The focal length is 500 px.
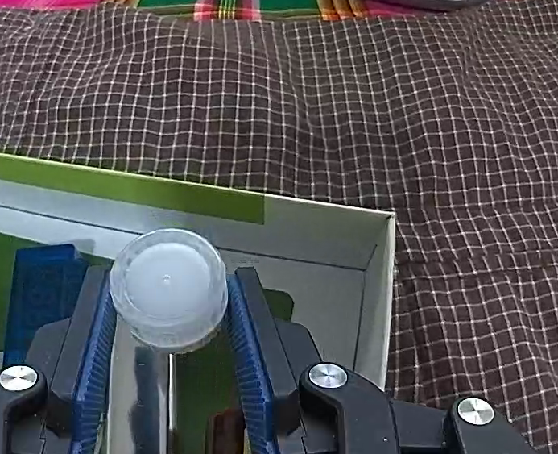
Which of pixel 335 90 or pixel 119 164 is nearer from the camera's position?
pixel 119 164

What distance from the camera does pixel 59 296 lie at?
0.461 ft

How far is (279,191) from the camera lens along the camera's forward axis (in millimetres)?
186

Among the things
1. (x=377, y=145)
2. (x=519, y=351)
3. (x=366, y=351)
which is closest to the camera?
(x=366, y=351)

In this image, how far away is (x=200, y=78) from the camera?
20.6 centimetres

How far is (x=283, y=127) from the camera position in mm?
199

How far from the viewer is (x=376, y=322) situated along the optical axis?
133mm

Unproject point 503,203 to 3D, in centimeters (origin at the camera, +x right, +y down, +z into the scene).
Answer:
(9.2, -0.6, 18.7)

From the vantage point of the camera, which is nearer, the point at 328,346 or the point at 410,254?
the point at 328,346

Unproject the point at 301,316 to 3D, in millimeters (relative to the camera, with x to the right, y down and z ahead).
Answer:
(8, 28, 157)

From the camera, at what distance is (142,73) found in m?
0.211

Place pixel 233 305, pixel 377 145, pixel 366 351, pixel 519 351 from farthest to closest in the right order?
1. pixel 377 145
2. pixel 519 351
3. pixel 366 351
4. pixel 233 305

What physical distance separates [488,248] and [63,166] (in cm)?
15.5

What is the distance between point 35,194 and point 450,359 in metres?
0.153

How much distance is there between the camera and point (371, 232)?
146mm

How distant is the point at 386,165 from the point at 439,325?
68mm

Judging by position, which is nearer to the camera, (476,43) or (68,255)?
(68,255)

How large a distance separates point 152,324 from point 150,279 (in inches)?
0.42

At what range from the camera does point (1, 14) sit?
0.235m

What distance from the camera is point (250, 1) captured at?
28.1cm

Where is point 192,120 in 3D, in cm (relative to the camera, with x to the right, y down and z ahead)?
(-3.5, -4.4, 19.9)

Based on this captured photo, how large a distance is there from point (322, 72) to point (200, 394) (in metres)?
0.154

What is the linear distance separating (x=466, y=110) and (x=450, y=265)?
70 mm
